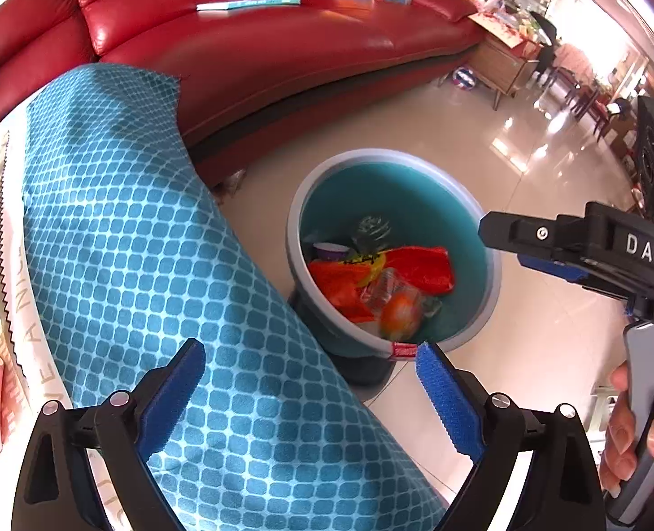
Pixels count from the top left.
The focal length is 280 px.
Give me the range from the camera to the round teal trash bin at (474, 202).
29.5cm

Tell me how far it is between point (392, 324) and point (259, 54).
55.9cm

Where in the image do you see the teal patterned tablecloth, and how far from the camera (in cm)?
(137, 246), 14.3cm

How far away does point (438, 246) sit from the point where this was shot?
36.3cm

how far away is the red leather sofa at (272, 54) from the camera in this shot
44.4cm

